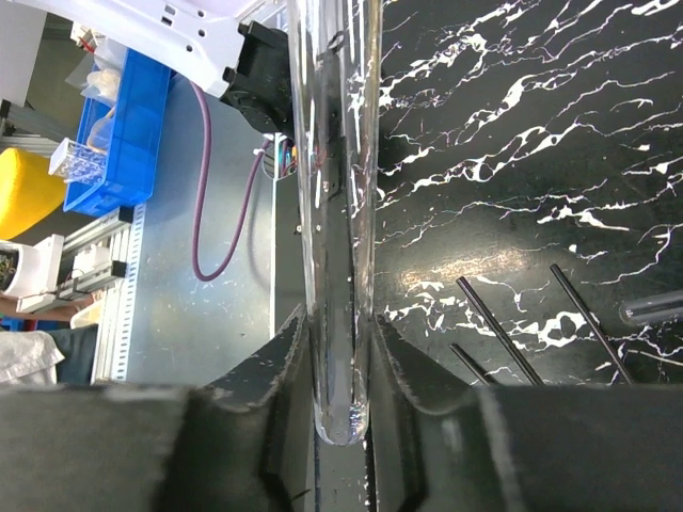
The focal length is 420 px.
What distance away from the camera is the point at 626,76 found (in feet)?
1.09

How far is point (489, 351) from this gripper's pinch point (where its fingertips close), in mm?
241

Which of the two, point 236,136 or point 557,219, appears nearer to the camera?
point 557,219

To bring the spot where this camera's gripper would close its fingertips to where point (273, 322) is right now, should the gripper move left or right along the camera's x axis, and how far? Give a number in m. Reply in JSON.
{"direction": "left", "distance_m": 0.019}

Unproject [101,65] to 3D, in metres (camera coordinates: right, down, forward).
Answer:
(-0.463, -0.371, 0.785)

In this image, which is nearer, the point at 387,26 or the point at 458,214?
the point at 458,214

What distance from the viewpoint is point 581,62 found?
0.36 metres

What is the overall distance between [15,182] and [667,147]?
1884mm

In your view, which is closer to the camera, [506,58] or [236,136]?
[506,58]

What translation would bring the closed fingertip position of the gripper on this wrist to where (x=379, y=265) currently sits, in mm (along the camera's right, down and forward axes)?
(37, -15, 287)

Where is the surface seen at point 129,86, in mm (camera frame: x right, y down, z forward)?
(-387, -311, 741)

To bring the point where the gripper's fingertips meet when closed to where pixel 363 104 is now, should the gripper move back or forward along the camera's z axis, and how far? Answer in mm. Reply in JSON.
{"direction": "back", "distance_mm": 51}

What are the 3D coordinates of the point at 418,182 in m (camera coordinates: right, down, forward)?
(0.075, -0.080, 0.428)

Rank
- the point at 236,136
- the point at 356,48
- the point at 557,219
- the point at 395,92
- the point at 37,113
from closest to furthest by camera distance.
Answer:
the point at 356,48, the point at 557,219, the point at 395,92, the point at 236,136, the point at 37,113

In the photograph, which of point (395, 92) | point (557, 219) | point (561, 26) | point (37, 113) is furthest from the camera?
point (37, 113)

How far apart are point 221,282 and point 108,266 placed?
0.31 m

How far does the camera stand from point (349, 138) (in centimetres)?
10.0

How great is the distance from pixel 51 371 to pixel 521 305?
115.1 cm

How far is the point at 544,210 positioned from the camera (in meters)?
0.35

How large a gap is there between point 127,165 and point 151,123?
10.1cm

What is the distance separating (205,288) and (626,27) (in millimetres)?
556

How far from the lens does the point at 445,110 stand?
1.404ft

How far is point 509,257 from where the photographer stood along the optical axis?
0.36 meters

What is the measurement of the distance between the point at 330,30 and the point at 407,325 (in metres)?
0.08

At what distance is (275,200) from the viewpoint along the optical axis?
54.8 centimetres

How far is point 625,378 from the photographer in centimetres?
28.8

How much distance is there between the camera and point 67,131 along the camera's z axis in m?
2.09
